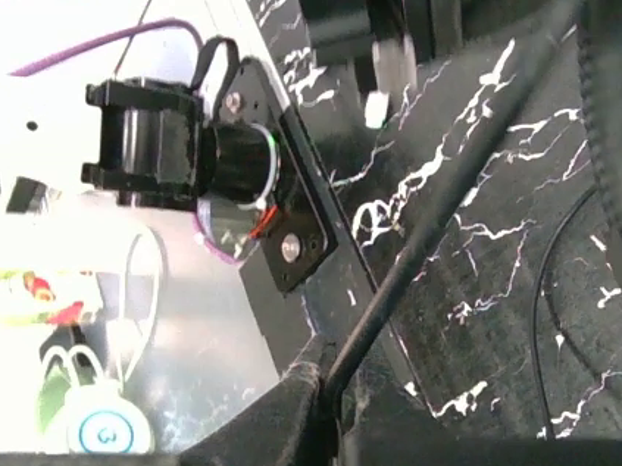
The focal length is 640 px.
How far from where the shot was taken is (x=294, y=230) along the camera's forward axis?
478 mm

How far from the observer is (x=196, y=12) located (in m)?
0.64

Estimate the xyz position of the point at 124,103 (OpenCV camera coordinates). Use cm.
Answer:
(-11.2, -7.8, 40.5)

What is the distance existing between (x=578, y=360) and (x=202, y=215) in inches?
15.22

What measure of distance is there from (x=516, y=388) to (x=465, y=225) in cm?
9.5

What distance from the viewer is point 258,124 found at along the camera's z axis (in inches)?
19.92

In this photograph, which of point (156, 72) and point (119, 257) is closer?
point (156, 72)

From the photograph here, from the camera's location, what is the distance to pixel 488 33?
0.12m

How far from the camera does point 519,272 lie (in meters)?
0.33

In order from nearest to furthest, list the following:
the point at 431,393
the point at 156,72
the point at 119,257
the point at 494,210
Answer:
1. the point at 494,210
2. the point at 431,393
3. the point at 156,72
4. the point at 119,257

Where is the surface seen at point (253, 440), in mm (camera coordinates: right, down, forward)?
(-7, 27, 82)

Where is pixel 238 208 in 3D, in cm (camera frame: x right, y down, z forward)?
(-5.4, -1.9, 50.6)

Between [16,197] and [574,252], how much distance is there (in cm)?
91.8

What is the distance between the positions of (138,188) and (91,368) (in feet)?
1.22

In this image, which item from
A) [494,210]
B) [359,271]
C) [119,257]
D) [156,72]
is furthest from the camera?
[119,257]

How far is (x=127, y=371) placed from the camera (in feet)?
2.33

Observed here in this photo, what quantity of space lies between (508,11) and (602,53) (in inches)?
1.46

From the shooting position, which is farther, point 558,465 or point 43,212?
point 43,212

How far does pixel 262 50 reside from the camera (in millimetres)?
538

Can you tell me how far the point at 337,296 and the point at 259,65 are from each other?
0.693 ft

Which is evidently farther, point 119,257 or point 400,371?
point 119,257

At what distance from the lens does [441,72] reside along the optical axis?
0.38m

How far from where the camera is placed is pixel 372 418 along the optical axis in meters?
0.09
